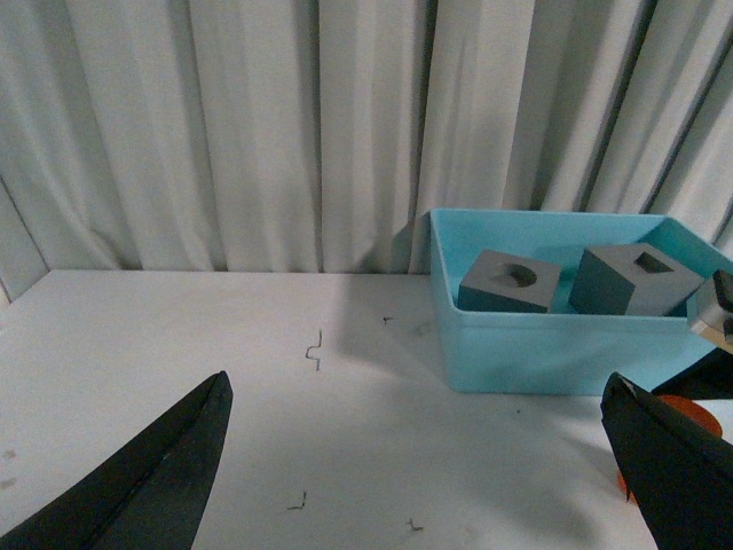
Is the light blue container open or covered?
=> It is open at the top.
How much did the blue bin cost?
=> Can't tell from the photo.
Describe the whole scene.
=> A light blue bin holding two grey blocks with holes in them stands on a pale table, in front of a light grey curtain. Dark gripper fingers reach in from the bottom corners, and something orange-red is partly hidden near the right one. Much of the table is bare apart from a few small dark marks.
Camera-to-box at (x=538, y=356) range?
=> 16.9 inches
